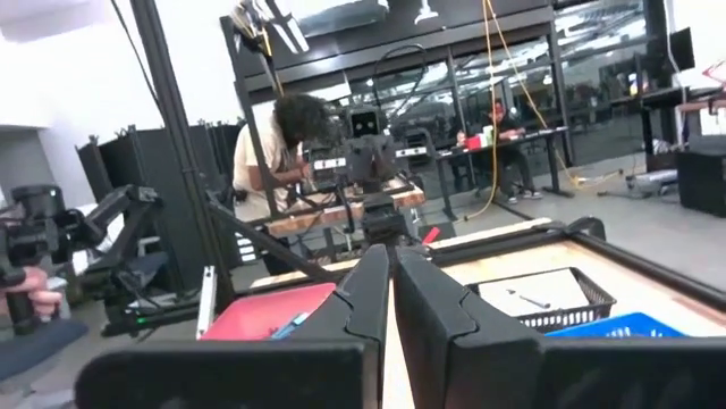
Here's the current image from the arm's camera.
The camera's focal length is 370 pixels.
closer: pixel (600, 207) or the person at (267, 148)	person at (267, 148)
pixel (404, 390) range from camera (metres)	0.4
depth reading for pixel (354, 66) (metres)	4.6
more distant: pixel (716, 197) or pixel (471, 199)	pixel (471, 199)
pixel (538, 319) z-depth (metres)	0.4
